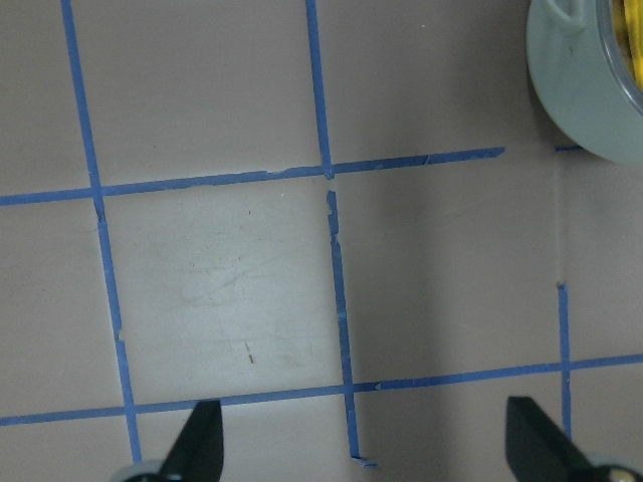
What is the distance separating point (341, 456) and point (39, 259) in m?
0.384

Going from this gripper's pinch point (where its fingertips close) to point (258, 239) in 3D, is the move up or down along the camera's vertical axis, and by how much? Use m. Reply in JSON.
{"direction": "up", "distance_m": 0.061}

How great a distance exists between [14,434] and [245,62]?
468 millimetres

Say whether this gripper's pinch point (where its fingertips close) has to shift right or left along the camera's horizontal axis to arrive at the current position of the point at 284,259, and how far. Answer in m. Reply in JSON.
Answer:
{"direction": "left", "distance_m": 0.054}

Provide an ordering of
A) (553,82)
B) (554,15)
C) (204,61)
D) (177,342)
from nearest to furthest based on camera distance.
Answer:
1. (554,15)
2. (553,82)
3. (204,61)
4. (177,342)

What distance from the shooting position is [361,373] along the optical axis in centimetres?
50.4

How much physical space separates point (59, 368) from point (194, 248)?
196 millimetres

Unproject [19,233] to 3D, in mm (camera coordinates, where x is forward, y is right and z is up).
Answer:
(477, -312, 10)

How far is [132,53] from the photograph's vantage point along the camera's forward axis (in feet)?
1.499

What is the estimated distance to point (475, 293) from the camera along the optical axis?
0.496 metres

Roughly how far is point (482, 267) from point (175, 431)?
37.6 cm

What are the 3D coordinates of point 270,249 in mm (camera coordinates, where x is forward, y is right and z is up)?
(485, -56, -7)

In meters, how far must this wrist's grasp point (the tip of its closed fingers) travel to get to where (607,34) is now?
0.335

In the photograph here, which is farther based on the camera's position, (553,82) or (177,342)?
(177,342)

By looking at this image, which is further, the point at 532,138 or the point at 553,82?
the point at 532,138

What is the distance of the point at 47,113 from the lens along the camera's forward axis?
46.2 cm

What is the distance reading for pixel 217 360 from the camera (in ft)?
1.636

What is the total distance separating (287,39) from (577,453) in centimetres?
43.9

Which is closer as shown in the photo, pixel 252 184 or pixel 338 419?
pixel 252 184

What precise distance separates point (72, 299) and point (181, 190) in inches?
6.44

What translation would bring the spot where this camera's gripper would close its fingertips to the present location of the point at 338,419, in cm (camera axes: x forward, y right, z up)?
(35.0, 0.3, -13.6)

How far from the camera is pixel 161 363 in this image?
19.60 inches

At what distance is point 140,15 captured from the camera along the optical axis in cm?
45.2

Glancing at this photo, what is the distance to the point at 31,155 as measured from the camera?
18.39 inches

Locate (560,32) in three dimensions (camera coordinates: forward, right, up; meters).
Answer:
(0.371, 0.189, 0.168)

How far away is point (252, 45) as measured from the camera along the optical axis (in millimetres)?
459

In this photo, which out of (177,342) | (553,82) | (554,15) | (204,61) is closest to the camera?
(554,15)
